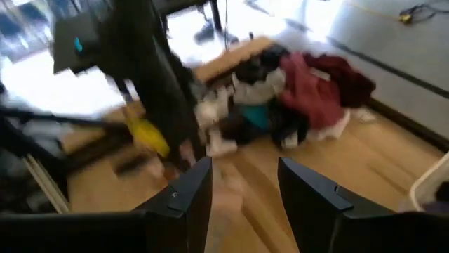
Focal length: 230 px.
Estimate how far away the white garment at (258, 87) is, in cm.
57.7
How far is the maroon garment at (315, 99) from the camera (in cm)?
52.7
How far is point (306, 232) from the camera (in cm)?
7.7
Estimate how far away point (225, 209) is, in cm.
45.8
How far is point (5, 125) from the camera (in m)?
0.428
